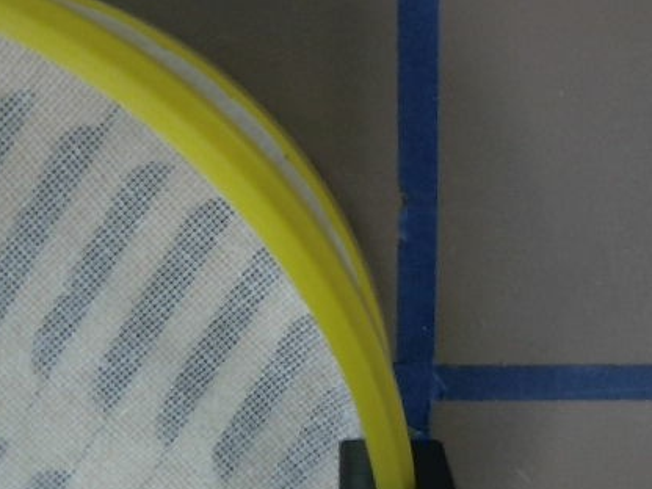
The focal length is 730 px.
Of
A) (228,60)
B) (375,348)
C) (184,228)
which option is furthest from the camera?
(228,60)

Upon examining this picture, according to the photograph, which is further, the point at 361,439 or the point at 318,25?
the point at 318,25

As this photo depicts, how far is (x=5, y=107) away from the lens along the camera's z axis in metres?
0.151

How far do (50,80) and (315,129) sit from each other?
0.062 metres

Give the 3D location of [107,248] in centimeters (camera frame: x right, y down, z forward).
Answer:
(-4.8, 0.1, 16.0)

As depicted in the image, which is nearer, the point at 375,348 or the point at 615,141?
the point at 375,348

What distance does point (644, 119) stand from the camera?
0.176m

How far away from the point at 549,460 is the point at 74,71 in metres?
0.154

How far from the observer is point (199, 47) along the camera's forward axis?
176 mm

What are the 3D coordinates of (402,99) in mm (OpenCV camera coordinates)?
(19, -35, 177)

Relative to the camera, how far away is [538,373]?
191 mm

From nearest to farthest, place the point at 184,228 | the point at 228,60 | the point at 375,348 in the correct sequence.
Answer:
the point at 375,348
the point at 184,228
the point at 228,60

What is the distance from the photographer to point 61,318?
0.164 m

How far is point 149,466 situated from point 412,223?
85 mm

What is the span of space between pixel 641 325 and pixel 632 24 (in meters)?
0.076

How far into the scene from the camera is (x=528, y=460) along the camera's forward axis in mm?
197

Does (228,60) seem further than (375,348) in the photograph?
Yes

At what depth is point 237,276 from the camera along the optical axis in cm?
15.7

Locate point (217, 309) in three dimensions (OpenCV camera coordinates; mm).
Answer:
(-24, 14, 160)

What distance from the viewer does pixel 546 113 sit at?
0.177 metres

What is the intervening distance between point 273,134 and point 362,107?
0.104 ft

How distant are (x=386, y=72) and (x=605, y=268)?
0.244 ft

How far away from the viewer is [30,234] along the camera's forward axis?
16.0cm
